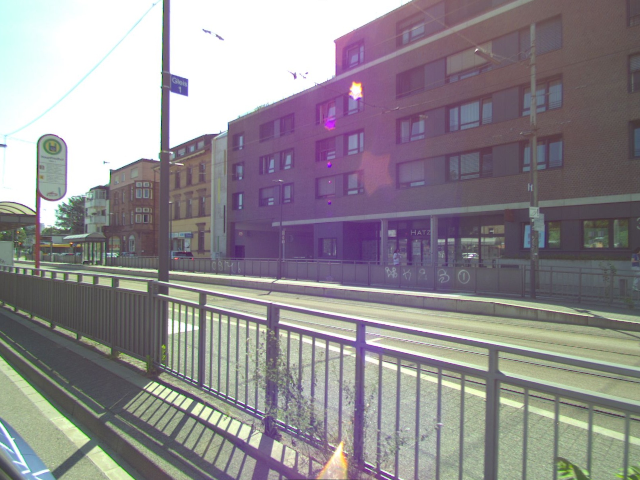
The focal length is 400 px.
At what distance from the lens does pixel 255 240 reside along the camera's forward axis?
1684 inches

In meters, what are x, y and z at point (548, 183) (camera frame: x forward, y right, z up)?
(19.69, 11.36, 2.75)

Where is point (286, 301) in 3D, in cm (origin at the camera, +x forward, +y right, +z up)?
(1290, -108, -193)

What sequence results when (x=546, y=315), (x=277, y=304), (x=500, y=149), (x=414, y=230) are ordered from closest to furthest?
(x=546, y=315) < (x=277, y=304) < (x=500, y=149) < (x=414, y=230)

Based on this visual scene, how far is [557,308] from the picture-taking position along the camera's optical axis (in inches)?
359

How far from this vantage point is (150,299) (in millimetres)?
13794

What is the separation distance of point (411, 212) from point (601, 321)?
17.3 metres

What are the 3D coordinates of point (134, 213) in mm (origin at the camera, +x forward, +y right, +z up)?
(57055, -26402, 3679)

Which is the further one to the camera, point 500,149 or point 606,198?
point 500,149

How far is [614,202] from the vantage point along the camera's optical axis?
58.6ft

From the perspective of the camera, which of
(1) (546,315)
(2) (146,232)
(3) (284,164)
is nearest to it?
(1) (546,315)

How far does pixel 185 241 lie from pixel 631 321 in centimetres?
4497

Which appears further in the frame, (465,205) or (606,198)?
(465,205)

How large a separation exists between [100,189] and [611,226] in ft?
232

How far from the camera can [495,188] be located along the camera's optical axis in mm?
21524

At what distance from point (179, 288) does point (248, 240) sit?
24.3 meters

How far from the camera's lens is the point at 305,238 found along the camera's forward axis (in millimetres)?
39823

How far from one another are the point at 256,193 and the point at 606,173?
27060mm

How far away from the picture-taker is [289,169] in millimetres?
35068

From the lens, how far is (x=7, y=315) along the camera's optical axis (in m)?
8.05

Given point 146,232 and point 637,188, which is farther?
point 146,232

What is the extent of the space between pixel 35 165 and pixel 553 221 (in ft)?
68.8

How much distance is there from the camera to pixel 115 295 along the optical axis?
1504cm
